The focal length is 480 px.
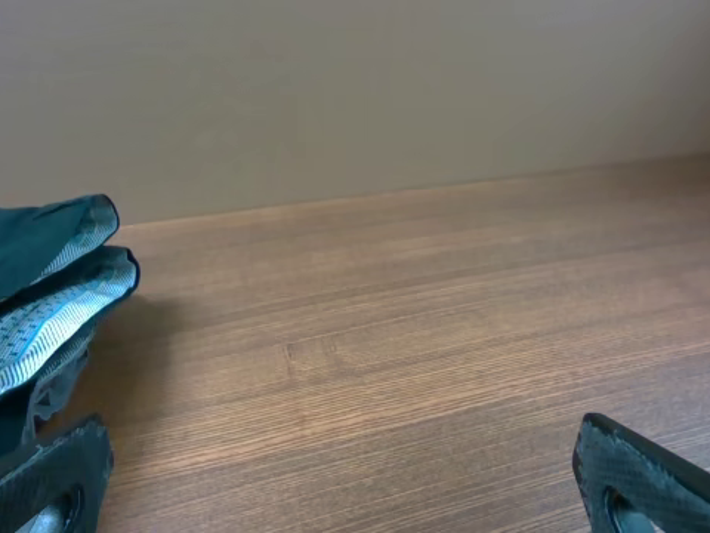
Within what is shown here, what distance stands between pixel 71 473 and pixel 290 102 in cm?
53.2

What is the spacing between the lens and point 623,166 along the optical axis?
74.2cm

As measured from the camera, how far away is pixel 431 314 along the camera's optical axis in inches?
16.31

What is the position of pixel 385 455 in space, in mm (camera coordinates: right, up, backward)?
(18, -114, -290)

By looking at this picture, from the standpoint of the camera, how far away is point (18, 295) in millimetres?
281

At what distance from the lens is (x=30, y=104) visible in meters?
0.484

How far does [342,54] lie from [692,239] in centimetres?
44.5

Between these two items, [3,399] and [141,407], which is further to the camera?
[141,407]

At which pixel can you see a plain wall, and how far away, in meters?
(346,89), 0.572 meters

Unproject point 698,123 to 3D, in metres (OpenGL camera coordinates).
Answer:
(0.543, 0.225, -0.761)

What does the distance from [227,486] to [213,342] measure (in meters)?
0.135

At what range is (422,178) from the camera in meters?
0.664

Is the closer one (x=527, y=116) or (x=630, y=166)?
(x=527, y=116)

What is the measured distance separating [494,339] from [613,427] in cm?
30.9

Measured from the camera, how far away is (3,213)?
0.353m

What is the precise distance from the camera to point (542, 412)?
319mm

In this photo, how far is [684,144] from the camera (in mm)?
776
